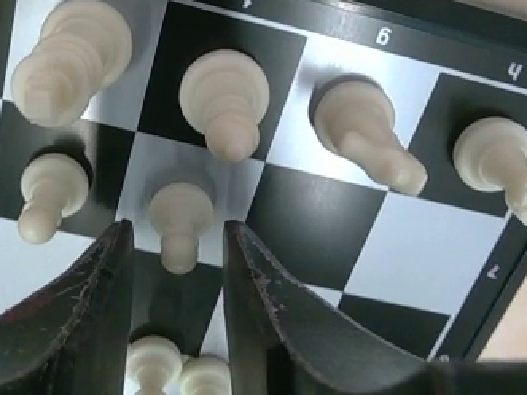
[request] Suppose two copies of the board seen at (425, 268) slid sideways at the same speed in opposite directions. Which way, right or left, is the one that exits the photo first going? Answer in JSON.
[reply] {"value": "right"}
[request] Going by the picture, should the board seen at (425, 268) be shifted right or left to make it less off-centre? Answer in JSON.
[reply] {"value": "left"}
